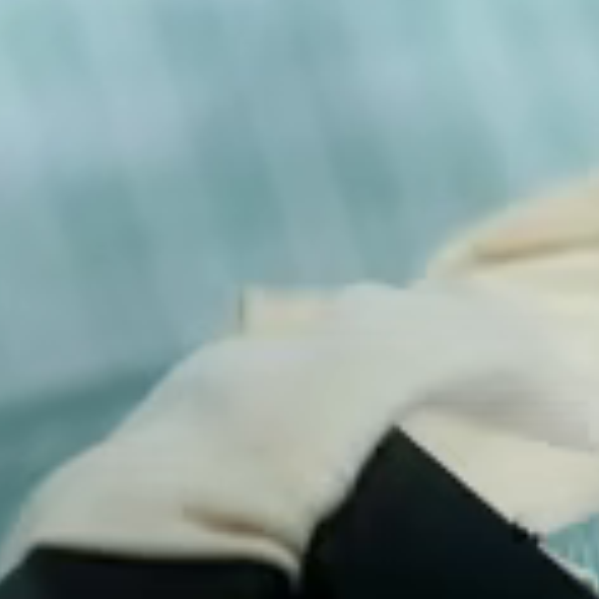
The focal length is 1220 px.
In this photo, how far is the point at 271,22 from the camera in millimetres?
616

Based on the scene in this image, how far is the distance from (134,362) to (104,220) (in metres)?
0.065

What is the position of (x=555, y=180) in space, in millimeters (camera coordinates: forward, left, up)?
(706, -149, 69)

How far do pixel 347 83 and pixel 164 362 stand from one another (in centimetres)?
18.7

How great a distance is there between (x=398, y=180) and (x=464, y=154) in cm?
5.2

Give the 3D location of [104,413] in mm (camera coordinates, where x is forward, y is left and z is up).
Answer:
(530, 84, -49)

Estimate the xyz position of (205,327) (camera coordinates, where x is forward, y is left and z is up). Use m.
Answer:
(0.565, 0.043, -0.013)

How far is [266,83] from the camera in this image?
0.608 metres

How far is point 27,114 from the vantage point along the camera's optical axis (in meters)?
0.535

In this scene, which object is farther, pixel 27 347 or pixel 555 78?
pixel 555 78

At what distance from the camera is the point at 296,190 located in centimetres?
60.6

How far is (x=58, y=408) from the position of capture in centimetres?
52.0

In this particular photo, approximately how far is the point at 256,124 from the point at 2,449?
203 mm

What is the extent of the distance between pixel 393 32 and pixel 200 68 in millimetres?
128

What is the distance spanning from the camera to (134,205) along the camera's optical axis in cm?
55.6

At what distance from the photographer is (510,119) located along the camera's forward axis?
0.698 m

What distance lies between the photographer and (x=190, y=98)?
58.2cm

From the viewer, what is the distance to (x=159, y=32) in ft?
1.899

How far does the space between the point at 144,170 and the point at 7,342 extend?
0.345ft
